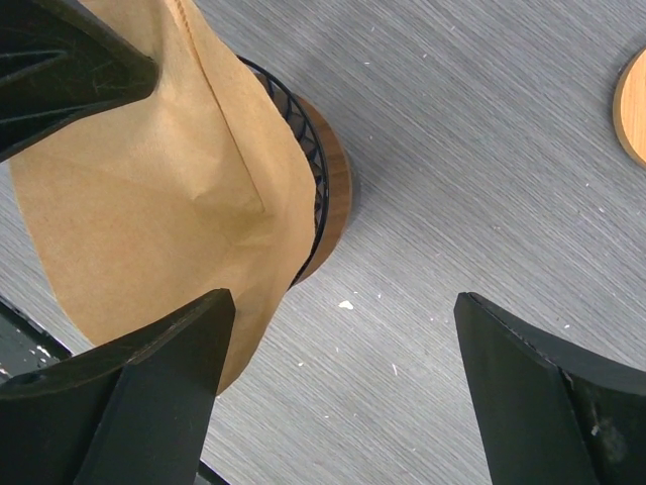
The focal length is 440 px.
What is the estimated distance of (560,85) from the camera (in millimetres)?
304

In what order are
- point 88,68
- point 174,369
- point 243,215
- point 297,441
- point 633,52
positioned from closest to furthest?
point 174,369, point 88,68, point 243,215, point 633,52, point 297,441

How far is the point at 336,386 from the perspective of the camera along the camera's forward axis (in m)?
0.357

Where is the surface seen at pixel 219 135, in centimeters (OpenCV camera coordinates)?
(-3.3, -3.4, 14.4)

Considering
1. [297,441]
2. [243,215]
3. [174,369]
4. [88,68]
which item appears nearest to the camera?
[174,369]

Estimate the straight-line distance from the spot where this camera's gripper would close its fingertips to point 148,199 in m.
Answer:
0.077

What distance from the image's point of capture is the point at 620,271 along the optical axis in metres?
0.312

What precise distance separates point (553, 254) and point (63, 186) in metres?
0.311

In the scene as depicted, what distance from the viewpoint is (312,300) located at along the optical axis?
1.154 ft

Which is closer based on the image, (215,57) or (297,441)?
(215,57)

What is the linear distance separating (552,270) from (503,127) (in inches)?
4.47

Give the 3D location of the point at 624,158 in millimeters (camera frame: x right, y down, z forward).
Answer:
(220, -62, 303)

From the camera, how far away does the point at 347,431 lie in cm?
36.0

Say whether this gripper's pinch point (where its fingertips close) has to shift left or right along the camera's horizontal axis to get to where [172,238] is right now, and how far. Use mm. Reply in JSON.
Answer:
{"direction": "left", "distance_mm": 60}

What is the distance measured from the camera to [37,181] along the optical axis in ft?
0.503

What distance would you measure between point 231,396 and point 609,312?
310 mm

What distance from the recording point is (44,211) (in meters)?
0.153

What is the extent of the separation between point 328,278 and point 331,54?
0.559 ft

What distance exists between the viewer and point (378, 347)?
34.8cm

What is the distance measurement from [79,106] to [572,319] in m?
0.339

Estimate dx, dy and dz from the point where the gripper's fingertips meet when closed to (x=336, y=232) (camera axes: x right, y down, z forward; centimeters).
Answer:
(0.0, -2.4, 5.4)

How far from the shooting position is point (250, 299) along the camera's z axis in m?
0.142

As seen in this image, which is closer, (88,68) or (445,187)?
(88,68)

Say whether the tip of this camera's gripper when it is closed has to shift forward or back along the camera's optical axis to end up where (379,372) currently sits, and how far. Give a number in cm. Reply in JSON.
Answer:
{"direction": "forward", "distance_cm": 20.1}

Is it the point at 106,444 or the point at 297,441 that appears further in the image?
the point at 297,441

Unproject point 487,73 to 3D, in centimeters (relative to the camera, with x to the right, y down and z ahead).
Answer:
(12.0, -12.3, 31.1)

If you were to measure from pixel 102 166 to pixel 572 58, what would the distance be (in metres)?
0.312
